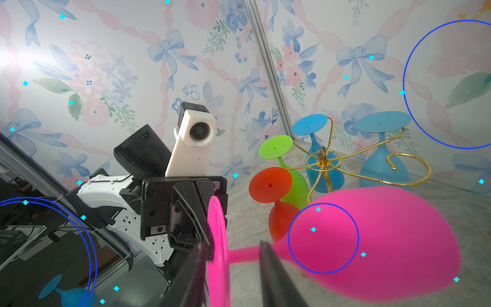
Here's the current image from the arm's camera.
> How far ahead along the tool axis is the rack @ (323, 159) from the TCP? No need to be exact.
8 inches from the fingertips.
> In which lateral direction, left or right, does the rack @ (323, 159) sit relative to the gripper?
Right, judging by the image.
